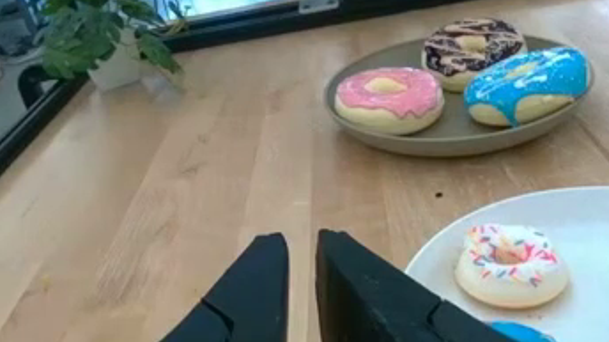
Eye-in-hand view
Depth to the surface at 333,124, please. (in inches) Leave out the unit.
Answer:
19.8
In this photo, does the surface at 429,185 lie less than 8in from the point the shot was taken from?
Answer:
no
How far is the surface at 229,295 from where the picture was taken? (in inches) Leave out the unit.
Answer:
3.0
